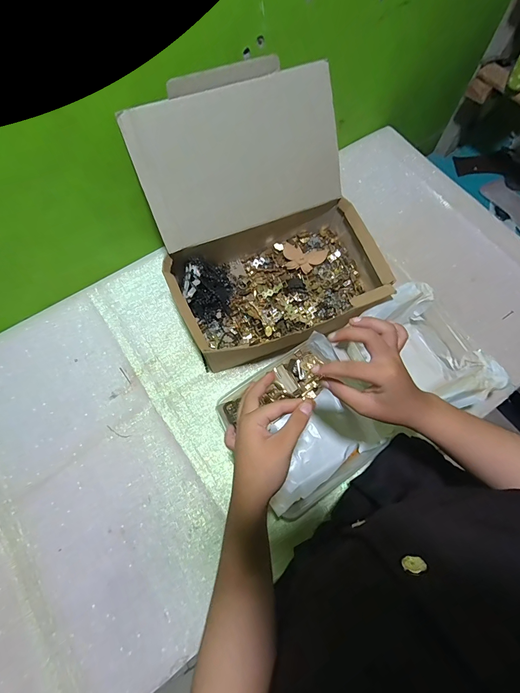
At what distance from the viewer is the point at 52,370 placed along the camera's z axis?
57.7 cm

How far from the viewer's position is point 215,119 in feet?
1.592

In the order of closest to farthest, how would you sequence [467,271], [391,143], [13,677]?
[13,677], [467,271], [391,143]

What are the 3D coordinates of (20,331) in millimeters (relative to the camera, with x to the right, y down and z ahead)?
(-443, -29, 609)

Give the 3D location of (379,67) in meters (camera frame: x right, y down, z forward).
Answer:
(0.236, -0.551, 0.648)

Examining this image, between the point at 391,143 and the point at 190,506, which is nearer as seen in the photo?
the point at 190,506

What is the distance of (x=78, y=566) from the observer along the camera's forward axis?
47.3 centimetres

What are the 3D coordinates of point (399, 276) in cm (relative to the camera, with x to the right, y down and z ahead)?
(27.7, -13.9, 65.1)

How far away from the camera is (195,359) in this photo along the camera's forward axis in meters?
0.583

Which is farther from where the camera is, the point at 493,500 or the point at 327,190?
the point at 327,190

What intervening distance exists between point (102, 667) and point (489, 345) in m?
0.781

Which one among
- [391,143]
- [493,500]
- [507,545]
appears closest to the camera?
[507,545]

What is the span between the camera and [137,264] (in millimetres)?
645

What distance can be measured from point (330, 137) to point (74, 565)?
74.7cm

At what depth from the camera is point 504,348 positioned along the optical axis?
60.8 centimetres

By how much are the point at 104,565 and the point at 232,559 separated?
0.982ft

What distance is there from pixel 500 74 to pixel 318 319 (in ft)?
2.096

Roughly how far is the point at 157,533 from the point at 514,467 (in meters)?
0.464

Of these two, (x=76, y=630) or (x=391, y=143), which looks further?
(x=391, y=143)

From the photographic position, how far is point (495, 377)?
49.4 cm

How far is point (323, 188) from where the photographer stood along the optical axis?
557 millimetres

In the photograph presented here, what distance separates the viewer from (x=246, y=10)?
0.427 metres

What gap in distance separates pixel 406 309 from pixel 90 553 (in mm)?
625
